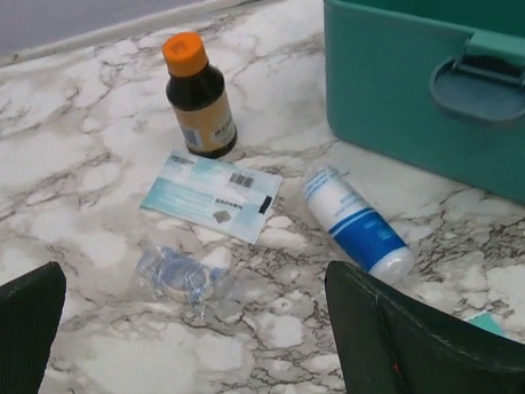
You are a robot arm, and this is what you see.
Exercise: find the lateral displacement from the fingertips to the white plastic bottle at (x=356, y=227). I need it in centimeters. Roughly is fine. right: 9 cm
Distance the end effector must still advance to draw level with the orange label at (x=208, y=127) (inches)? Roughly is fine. approximately 8 in
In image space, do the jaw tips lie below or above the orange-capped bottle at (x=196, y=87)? below
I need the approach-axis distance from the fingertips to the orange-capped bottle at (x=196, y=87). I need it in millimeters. approximately 192 mm
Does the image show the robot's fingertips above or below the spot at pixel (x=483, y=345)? above
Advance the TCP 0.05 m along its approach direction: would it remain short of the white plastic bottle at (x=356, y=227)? yep
